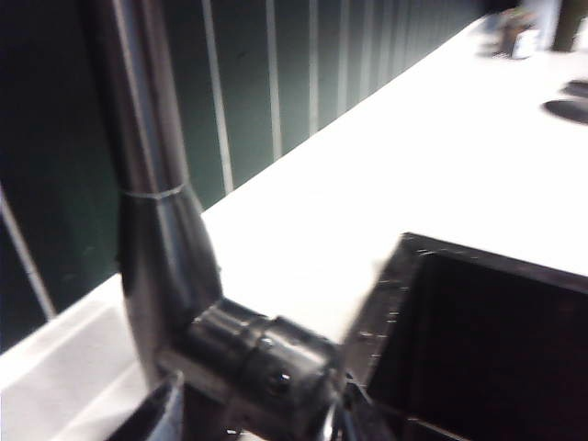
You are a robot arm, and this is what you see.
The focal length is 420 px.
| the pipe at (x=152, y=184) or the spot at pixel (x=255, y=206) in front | pipe at (x=152, y=184) |
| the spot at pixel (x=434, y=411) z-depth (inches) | 17 |
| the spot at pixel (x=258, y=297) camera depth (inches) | 12 |
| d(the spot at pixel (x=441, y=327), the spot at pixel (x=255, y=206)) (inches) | 8 |
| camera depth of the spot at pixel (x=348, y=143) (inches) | 20 |
